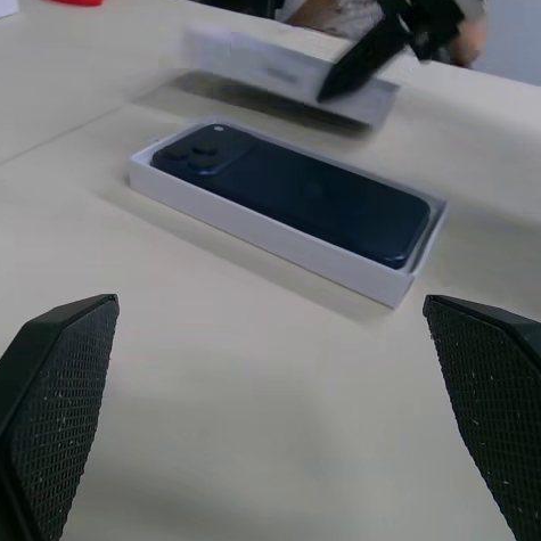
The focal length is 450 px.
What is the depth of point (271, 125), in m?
0.376
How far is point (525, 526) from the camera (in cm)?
6.8
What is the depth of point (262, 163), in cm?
27.0
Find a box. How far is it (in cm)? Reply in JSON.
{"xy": [386, 285], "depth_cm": 22.0}
